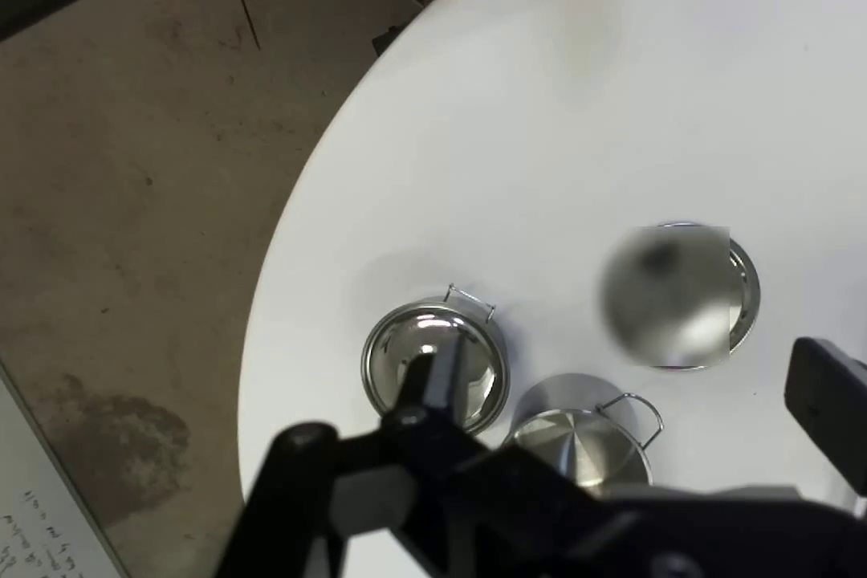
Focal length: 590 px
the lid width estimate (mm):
103
